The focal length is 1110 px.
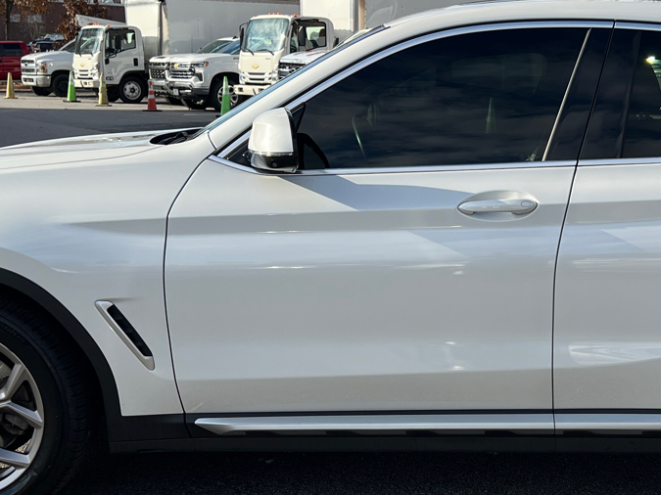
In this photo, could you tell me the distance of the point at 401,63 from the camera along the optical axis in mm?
3609

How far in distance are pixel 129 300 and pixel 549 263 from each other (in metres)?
1.31

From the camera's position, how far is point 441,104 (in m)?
3.56

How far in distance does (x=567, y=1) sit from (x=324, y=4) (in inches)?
863

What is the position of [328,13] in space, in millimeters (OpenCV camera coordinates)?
(16, -5135, 24948)

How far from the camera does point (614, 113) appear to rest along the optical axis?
3.44 m

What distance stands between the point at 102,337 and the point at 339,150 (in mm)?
952

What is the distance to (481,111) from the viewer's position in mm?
3528

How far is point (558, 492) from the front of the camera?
12.9 ft

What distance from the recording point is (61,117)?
24557 millimetres

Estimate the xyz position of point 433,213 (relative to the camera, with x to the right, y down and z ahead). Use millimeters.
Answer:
(319, -104, 3412)

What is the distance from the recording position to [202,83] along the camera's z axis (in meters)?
29.6

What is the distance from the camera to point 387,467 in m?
4.24

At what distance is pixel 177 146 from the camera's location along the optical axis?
12.3ft

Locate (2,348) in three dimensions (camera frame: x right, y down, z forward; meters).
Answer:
(-1.03, 0.33, 3.70)

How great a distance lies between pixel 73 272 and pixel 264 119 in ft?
2.52

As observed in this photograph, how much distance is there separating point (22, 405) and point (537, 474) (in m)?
1.83

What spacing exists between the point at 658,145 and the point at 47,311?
6.56ft
